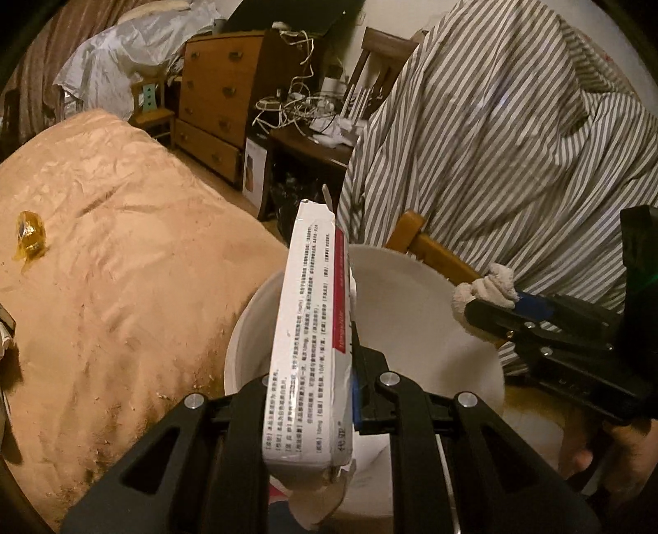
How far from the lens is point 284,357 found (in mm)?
80

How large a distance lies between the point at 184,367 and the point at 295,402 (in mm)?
147

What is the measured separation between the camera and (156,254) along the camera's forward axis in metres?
0.212

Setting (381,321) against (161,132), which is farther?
(161,132)

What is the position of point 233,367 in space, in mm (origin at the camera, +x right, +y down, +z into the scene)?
(-64, 62, 145)

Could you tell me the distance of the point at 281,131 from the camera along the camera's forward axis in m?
0.820

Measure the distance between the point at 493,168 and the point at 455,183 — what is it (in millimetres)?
113

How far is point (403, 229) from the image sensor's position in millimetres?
361

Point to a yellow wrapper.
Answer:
[30, 240]

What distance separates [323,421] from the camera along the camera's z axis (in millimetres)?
66

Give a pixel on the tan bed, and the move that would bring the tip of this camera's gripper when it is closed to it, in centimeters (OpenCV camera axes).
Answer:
[123,267], offset (-20.9, -3.9, 5.9)

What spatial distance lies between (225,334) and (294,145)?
0.753 meters

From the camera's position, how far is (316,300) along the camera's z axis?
0.098 meters

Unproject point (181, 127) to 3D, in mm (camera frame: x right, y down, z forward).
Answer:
(-969, -929, 1213)

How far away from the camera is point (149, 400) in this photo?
0.445 feet

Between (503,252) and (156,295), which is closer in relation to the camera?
(156,295)

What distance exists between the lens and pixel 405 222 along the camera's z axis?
357 millimetres

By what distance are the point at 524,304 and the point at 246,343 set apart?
0.179 m

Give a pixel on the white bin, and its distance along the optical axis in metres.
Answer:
(411, 279), 0.291 metres

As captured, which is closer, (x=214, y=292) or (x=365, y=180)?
(x=214, y=292)
